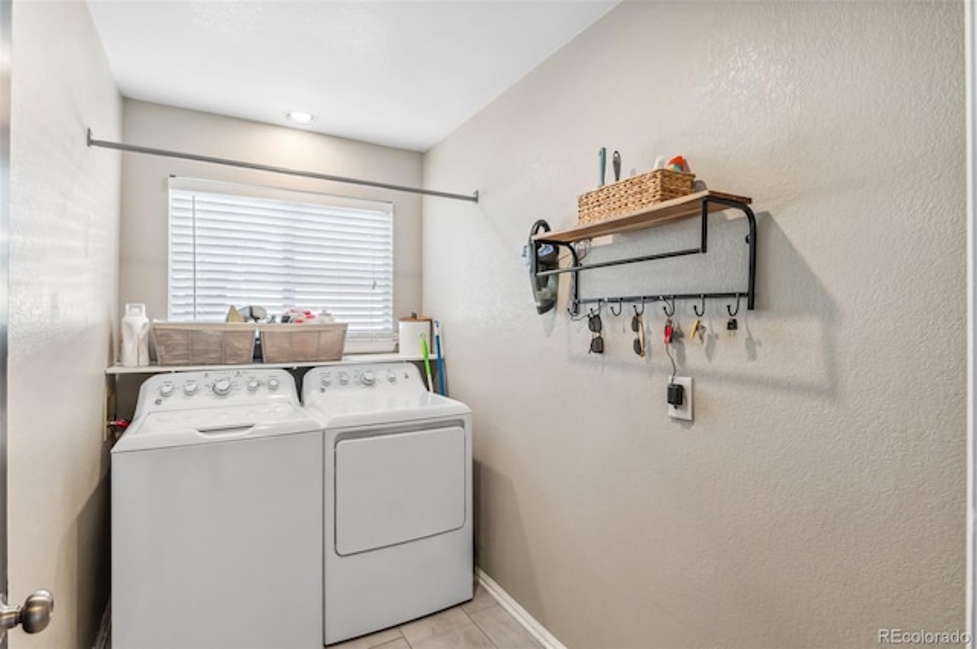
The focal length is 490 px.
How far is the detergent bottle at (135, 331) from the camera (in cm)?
219.9
